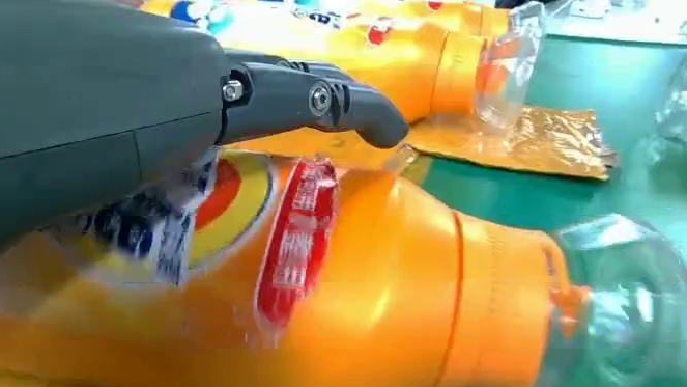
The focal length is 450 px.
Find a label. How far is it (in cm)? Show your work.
Location: (304, 217)
Edges: (271, 236), (326, 251)
Size in the image = sqrt((326 - 271)^2 + (251 - 236)^2) = 57 px
Real size: about 1.5 cm
Distance = focal length * real size / size in the image = 450 * 1.5 / 57 = 11.8 cm
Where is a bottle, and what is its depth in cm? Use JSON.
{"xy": [280, 289], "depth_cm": 11.7}
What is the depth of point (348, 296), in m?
0.115
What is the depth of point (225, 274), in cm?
11.8
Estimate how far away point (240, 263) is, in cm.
11.8
